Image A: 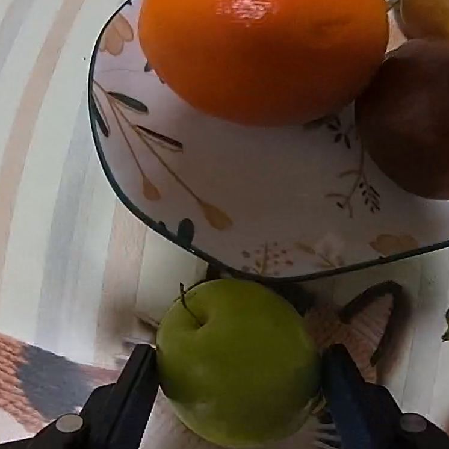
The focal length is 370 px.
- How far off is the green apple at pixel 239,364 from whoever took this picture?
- about 97 millimeters
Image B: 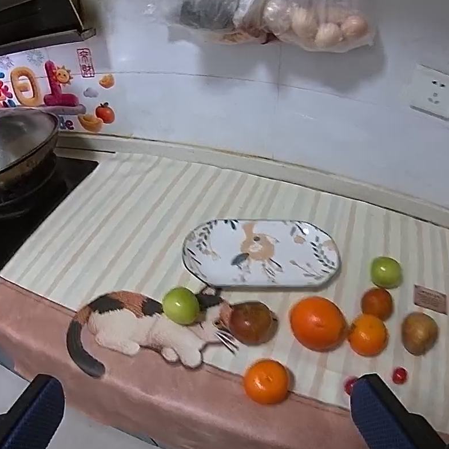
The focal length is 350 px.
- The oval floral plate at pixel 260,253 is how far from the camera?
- about 629 millimeters
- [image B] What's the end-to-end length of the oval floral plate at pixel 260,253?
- about 283 millimeters
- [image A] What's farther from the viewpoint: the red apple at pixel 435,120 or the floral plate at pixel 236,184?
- the floral plate
